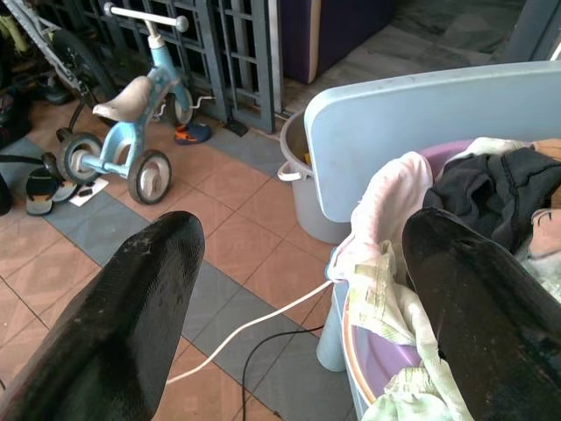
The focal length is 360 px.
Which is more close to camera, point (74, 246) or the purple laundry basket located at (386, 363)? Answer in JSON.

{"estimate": "purple laundry basket located at (386, 363)"}

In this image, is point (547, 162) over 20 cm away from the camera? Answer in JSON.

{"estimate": true}

